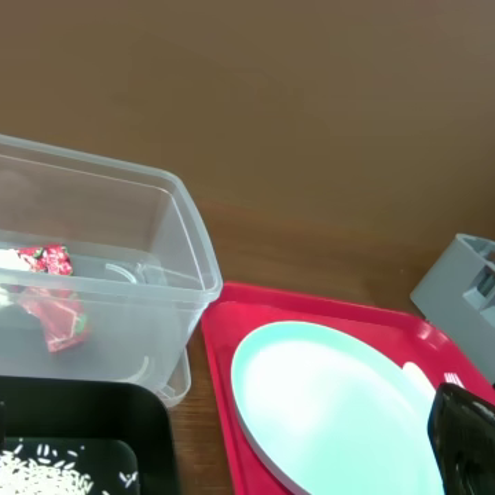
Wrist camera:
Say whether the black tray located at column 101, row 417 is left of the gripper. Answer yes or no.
yes
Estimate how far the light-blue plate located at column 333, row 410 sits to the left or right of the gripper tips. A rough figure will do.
Estimate: 4 in right.
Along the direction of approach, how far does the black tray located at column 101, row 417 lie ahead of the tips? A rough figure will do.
5 in ahead.
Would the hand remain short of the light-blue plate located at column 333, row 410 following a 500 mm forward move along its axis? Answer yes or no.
no
